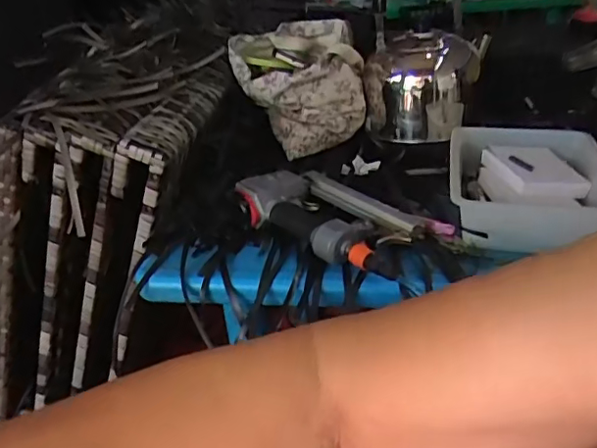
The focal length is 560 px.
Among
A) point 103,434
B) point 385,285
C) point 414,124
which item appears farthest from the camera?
point 414,124

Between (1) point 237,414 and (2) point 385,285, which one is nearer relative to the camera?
(1) point 237,414

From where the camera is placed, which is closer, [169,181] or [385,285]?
[385,285]

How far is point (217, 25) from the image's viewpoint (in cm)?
113.7

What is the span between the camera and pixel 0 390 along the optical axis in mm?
1056

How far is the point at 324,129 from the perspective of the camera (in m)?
0.938

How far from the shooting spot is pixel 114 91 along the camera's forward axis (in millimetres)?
809

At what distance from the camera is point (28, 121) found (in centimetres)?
79.0

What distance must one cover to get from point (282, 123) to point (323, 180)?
189 millimetres

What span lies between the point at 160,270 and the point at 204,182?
0.163 m

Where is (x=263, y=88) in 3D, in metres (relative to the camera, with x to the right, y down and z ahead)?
(-0.058, -0.224, 0.919)

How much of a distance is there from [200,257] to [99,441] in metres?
0.517

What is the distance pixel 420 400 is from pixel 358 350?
0.042 m

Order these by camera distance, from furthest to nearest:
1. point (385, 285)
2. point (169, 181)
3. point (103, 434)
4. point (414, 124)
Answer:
point (414, 124)
point (169, 181)
point (385, 285)
point (103, 434)

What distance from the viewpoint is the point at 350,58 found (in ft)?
3.091

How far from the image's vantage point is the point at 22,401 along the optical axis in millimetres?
1094

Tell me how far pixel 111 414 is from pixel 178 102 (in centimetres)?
60.2

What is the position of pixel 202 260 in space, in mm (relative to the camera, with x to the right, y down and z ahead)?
(-132, 50, 767)

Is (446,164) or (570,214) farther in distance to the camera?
(446,164)

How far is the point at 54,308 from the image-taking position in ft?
3.004

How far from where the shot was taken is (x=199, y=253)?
76.6 cm

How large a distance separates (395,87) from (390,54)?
0.063 m

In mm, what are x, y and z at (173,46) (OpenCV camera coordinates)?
(-220, -312, 978)
